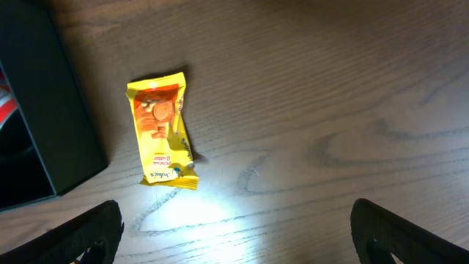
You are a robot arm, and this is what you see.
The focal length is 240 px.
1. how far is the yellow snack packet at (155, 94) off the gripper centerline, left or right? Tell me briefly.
Roughly 7.8 cm left.
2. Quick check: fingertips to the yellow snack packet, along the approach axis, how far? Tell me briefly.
Roughly 16.1 cm.
